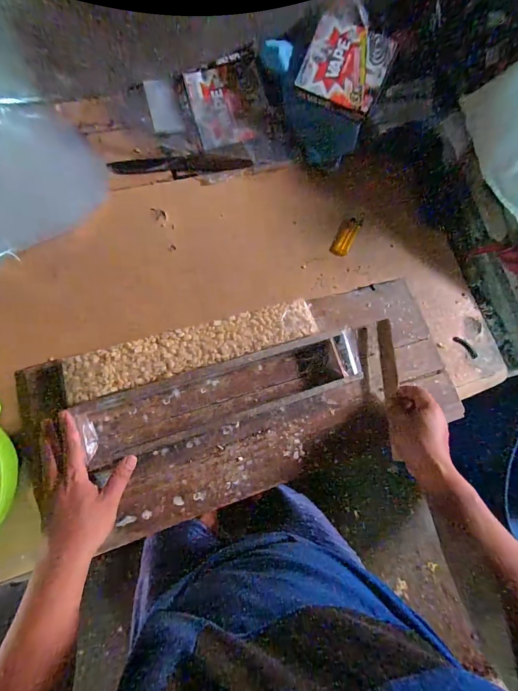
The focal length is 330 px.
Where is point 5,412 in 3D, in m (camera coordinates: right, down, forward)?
(-0.359, 0.095, 0.471)

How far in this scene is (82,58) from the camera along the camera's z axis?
572 mm

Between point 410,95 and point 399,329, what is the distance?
0.406m

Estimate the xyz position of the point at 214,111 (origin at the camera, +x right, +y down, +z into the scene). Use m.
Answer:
(-0.081, -0.425, 0.612)

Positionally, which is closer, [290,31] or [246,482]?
[246,482]

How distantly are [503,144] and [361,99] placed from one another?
0.255m

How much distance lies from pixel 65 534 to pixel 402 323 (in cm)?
57.4

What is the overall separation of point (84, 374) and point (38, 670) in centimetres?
30.1

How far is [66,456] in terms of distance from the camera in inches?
16.18

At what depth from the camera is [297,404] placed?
0.527 m

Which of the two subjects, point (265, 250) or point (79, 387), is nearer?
point (79, 387)

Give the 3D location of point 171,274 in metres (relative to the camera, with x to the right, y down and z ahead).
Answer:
(-0.150, -0.121, 0.572)

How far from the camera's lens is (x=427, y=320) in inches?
23.85

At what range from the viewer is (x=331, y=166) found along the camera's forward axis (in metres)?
0.624

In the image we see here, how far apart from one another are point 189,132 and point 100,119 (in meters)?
0.161

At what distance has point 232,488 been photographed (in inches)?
19.15

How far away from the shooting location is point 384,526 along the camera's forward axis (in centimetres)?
45.4

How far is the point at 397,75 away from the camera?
22.95 inches

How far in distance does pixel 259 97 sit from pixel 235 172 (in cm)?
14.9

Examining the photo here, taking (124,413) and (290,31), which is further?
(290,31)

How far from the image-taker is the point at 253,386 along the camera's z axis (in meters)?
0.525
